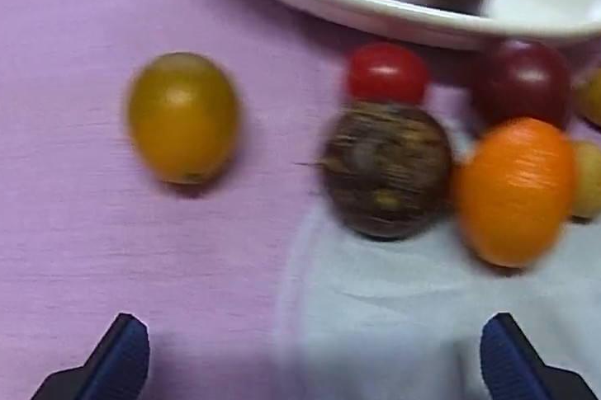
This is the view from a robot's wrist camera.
Would the yellow-brown round fruit @ column 181, row 100 turn out too wide for fingers spreading to 8 centimeters?
[1] No
[2] Yes
=> [1]
left or right: which way should the yellow-brown round fruit @ column 181, row 100 move to be centred horizontally in the shot?
[1] left
[2] right
=> [2]
